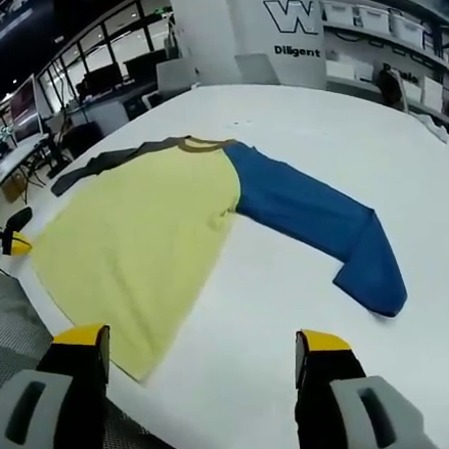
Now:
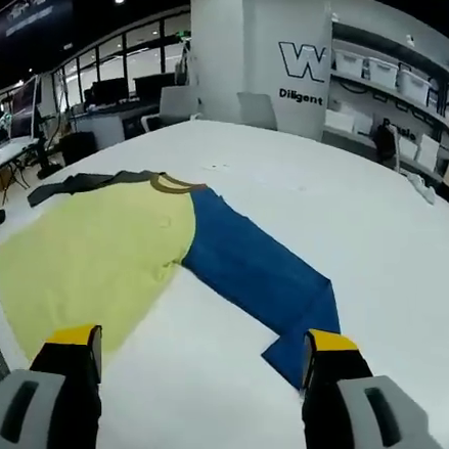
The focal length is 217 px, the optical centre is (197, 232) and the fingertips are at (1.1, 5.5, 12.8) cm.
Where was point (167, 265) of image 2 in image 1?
[223, 214]
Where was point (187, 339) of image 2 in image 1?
[261, 278]
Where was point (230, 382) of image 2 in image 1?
[311, 312]
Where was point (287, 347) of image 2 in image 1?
[354, 273]
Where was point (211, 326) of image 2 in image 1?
[280, 263]
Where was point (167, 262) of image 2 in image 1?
[222, 212]
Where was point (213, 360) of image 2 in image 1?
[290, 294]
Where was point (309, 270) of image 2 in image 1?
[353, 203]
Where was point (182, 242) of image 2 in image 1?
[231, 192]
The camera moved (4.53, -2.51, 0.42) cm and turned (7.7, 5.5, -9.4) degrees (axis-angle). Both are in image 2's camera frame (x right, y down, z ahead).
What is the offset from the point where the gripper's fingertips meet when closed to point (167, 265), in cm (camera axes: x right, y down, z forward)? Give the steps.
In image 1: (223, 214)
Lens distortion: small
Corrected for the turn = (223, 214) rotated by (-7.7, -5.5, 9.4) degrees = (202, 246)
Shift in x = 202 - 167 = 35 px
Pixels from centre = 202 - 197 = 5 px
Depth = (focal length * move right - pixels from centre * move ahead) / shift = (217 * 4.53 - 5 * 0.42) / 35 = (983.01 - 2.1) / 35 = 980.91 / 35 = 28.0 cm
Right of the camera = (x - centre x) * depth / focal length = (167 - 197) * 28.0 / 217 = -3.9 cm
Down from the camera = (y - centre y) * depth / focal length = (265 - 232) * 28.0 / 217 = 4.3 cm
Offset = (right, down, depth) - fingertips = (-3.9, 4.3, 28.0) - (1.1, 5.5, 12.8) = (-5.0, -1.2, 15.2) cm
If I closed now, would that point be between the fingertips? no
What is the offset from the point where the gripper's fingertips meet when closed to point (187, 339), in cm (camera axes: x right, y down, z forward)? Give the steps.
In image 1: (261, 278)
Lens distortion: too large to triangulate
Estimated depth: about 20.6 cm
Right of the camera: about -1.0 cm
Down from the camera: about 11.1 cm
Offset = (right, down, depth) - fingertips = (-1.0, 11.1, 20.6) - (1.1, 5.5, 12.8) = (-2.1, 5.6, 7.8) cm
If I closed now, would that point be between the fingertips? no
